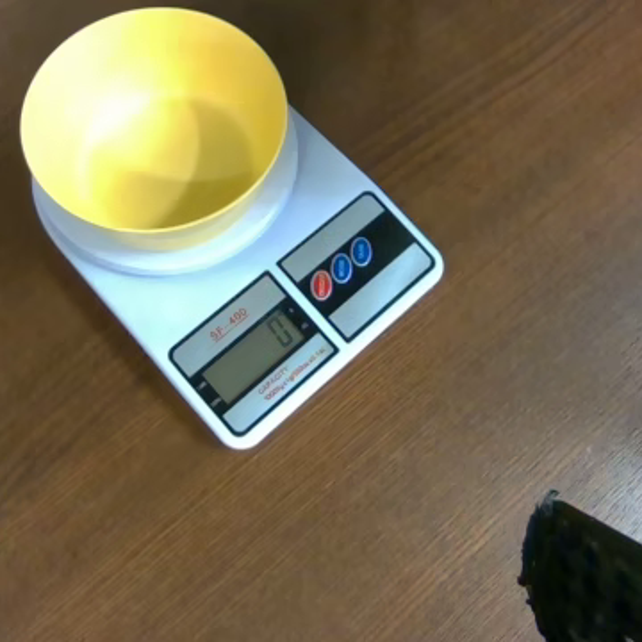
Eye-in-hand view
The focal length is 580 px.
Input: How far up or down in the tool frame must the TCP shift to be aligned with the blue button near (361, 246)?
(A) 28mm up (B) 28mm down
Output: (B) 28mm down
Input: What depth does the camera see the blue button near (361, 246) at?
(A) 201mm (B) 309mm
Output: (B) 309mm
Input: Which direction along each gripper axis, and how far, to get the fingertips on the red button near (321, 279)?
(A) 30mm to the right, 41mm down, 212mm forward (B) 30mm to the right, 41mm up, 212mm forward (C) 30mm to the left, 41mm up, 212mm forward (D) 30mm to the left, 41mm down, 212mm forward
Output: (A) 30mm to the right, 41mm down, 212mm forward
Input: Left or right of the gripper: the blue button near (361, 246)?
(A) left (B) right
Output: (B) right
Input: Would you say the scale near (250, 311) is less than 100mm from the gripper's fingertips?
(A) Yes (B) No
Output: (B) No
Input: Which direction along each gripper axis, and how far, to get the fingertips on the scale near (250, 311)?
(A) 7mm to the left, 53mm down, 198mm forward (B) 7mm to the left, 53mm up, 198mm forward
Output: (A) 7mm to the left, 53mm down, 198mm forward
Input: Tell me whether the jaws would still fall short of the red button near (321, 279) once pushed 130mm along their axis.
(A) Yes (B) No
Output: (A) Yes
